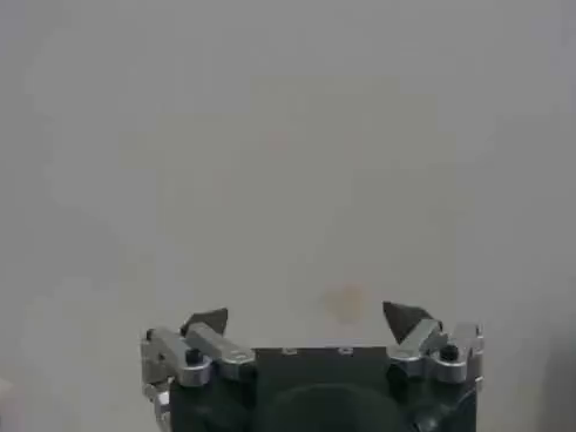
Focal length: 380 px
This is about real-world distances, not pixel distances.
The estimated distance from point (310, 20) to point (529, 136) is 437 mm.
A string stretched from point (223, 284) to point (239, 153) would measure 225 mm.
The picture puts point (120, 204) at a depth of 652 mm.
The camera's distance to point (310, 20) comes out to 664 mm.
From the lens, point (238, 276) is about 647 mm away.
The estimated distance from point (309, 290) to point (238, 276) is 122 mm.
